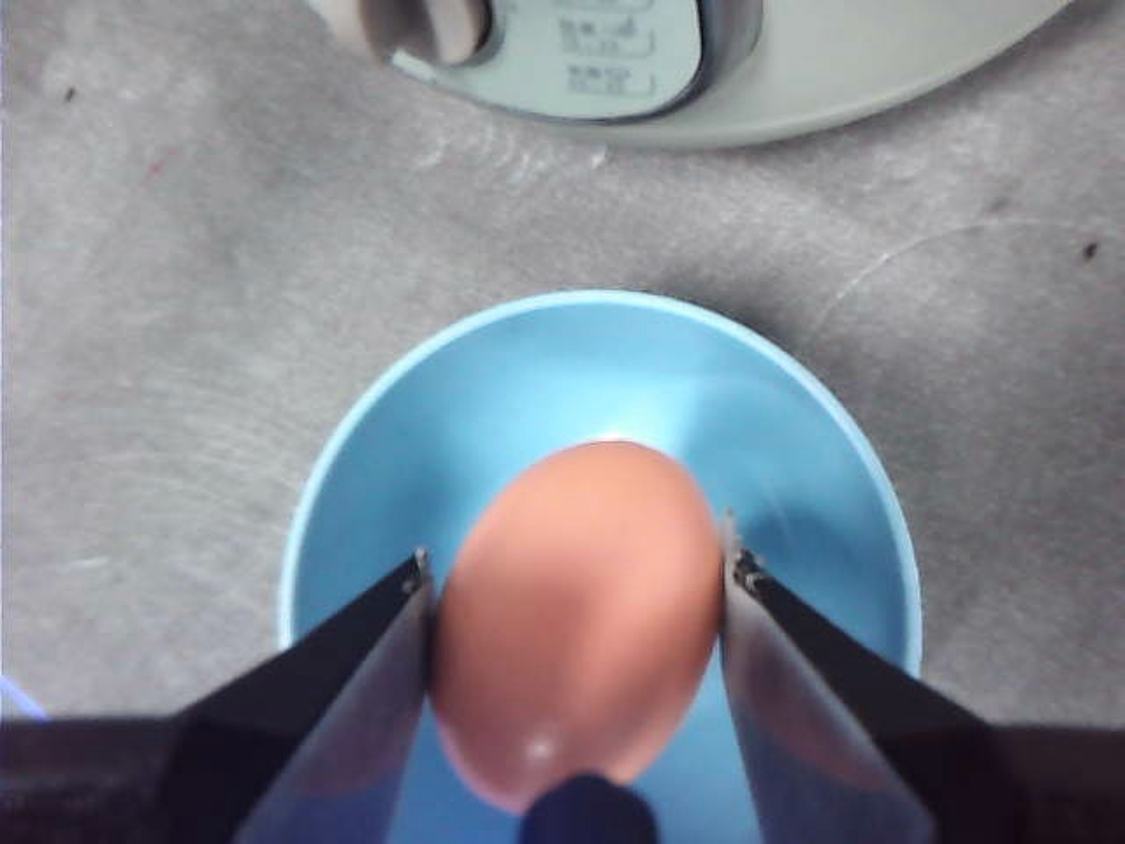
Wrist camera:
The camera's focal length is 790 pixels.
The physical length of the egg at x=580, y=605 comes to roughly 5.8 cm.
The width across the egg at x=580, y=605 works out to 4.1 cm.
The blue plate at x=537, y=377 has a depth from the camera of 18.4 cm.
